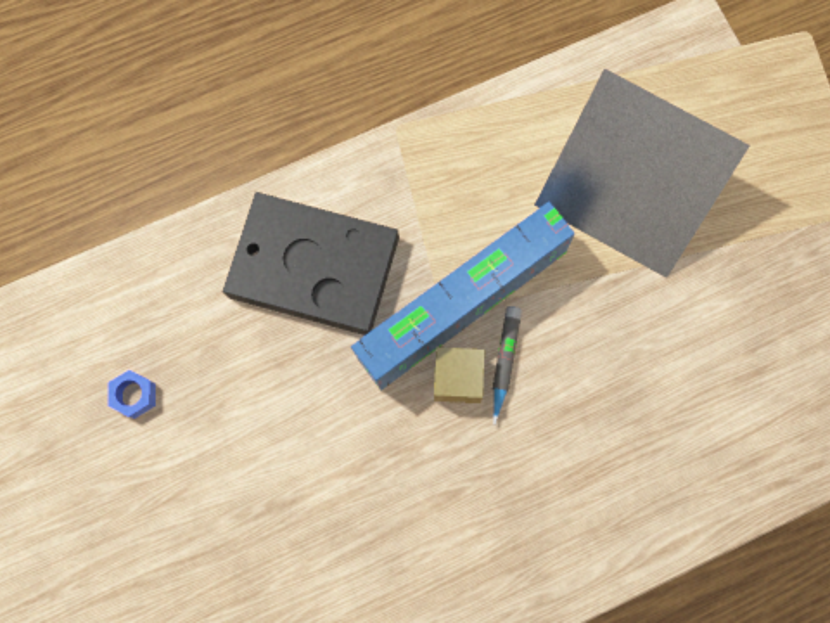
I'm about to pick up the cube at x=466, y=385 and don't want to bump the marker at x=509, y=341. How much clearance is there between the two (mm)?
Approximately 10mm.
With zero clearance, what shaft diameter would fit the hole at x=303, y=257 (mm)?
Approximately 39mm.
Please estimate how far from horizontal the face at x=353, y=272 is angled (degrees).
Approximately 0 deg.
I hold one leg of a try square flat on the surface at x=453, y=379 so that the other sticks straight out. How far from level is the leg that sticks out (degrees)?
Approximately 90 deg.
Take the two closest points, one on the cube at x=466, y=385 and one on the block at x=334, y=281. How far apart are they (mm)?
Approximately 67mm.
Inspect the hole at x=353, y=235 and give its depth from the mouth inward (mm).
Approximately 4mm.
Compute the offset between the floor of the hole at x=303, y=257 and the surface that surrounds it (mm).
Approximately 6mm.
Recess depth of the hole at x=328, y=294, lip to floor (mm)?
Approximately 10mm.
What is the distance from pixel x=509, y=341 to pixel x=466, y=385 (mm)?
Approximately 69mm.
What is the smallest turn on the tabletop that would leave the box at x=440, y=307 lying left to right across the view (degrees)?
Approximately 37 deg.
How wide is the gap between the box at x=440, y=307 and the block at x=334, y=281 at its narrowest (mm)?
Approximately 10mm.
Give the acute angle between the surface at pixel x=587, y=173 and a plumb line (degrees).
Approximately 48 deg.
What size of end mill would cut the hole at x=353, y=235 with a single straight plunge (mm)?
Approximately 14mm.
